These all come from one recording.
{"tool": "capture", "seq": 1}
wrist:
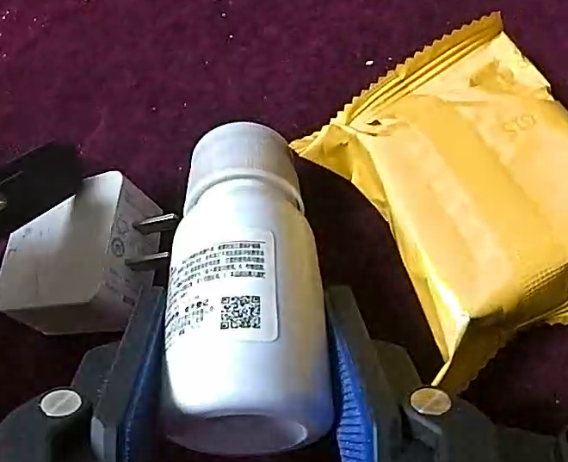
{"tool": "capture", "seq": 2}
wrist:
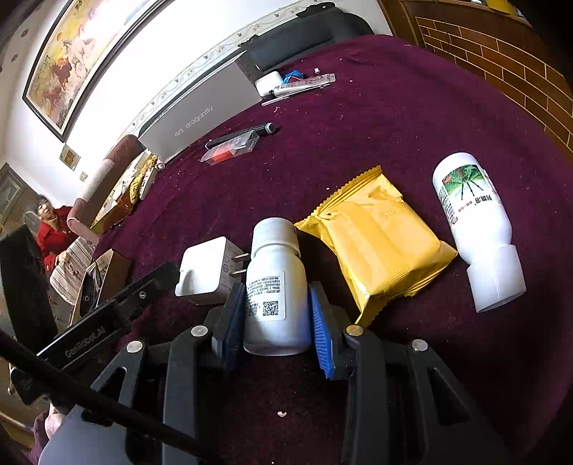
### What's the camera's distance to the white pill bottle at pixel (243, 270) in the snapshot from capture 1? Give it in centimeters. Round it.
roughly 10 cm

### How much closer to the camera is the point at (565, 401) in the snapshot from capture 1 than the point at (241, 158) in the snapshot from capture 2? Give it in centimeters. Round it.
16 cm

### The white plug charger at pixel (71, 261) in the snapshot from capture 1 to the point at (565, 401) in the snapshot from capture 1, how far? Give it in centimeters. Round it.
roughly 13 cm

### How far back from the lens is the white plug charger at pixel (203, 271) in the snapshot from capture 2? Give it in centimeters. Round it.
roughly 15 cm

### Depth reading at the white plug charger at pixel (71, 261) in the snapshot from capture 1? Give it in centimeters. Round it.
roughly 14 cm

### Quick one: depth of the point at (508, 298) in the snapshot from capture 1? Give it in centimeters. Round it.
roughly 9 cm

